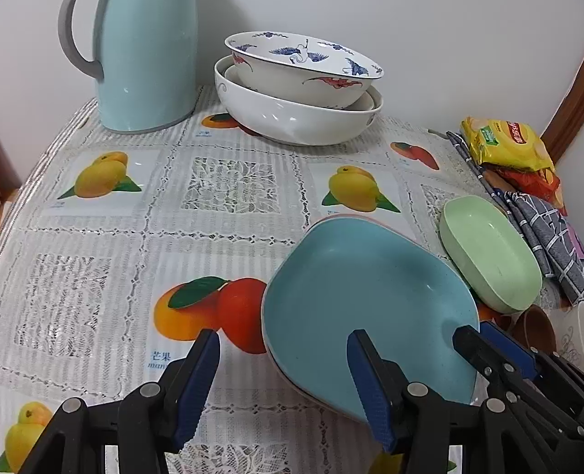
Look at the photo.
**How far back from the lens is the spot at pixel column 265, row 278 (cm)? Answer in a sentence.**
Relative to the camera, the spot at pixel column 265, row 278 sits at a depth of 19.3 cm.

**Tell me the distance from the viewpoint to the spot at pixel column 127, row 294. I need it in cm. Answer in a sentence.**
The z-distance from the camera to the spot at pixel column 127, row 294 is 16.1 cm.

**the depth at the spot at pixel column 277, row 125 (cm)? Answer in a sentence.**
From where the picture was taken, the spot at pixel column 277, row 125 is about 24.9 cm away.

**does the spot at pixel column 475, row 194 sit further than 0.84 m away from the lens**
No

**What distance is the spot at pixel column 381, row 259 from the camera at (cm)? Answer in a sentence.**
In camera coordinates, the spot at pixel column 381, row 259 has a depth of 20.6 cm.

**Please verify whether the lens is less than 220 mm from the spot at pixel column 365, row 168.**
No

